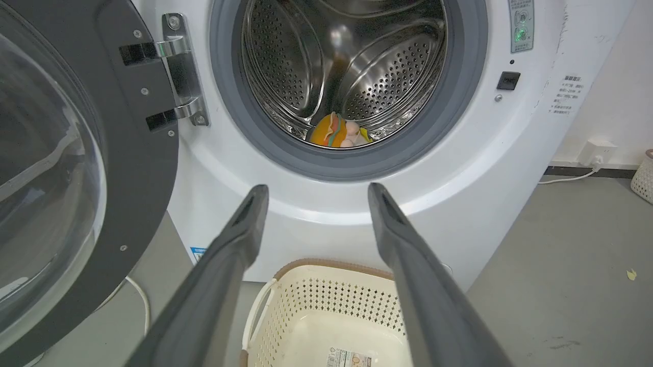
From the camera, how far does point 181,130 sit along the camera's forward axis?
1.234 feet

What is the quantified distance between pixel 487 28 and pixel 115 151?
1.494ft

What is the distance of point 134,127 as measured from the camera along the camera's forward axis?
290 mm

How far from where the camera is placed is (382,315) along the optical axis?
0.514 m

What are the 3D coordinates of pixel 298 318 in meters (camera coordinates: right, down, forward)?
(-0.060, 0.268, 0.534)

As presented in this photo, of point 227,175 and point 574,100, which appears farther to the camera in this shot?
point 227,175

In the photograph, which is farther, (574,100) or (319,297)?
(319,297)

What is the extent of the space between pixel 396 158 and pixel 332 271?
0.252 m

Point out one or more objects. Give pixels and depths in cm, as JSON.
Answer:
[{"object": "plush laundry", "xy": [336, 135], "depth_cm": 53.4}]

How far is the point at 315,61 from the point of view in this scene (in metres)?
0.654

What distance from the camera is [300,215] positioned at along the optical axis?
0.458m

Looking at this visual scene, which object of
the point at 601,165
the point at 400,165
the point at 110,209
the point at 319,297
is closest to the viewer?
the point at 110,209

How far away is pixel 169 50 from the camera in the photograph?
30.0cm

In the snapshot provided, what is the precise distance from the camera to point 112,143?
276mm

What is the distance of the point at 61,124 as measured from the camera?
23.2cm

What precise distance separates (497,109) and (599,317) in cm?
61.4

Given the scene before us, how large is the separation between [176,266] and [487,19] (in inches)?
31.14

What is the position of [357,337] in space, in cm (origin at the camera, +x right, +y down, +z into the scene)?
(6.3, 29.7, 51.4)
